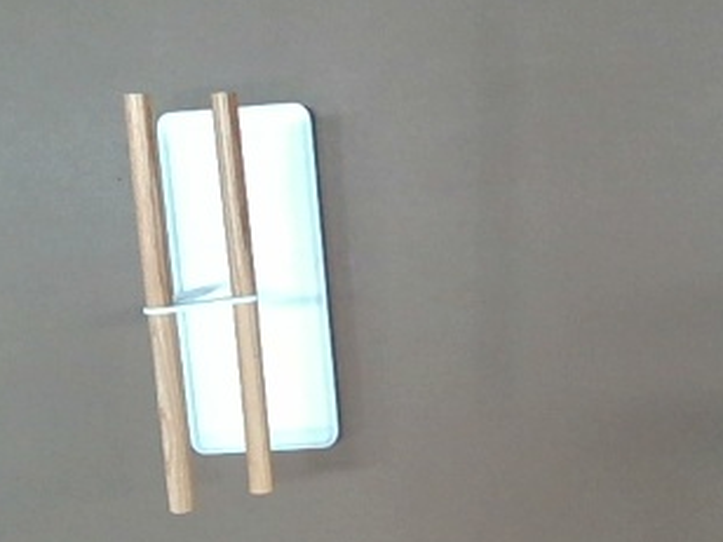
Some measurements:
If I'm looking through this camera, how far away is the spot at pixel (595, 252)?

about 61.8 centimeters

How far is the spot at pixel (151, 50) from where the picture was taken?

about 65.5 centimeters

Distance from the spot at pixel (595, 252) to the spot at pixel (602, 470)?

about 15.6 centimeters

What is the depth value of the spot at pixel (287, 15)?

about 63.9 centimeters

What's the distance from my viewpoint to the spot at pixel (163, 52)?

about 65.4 centimeters

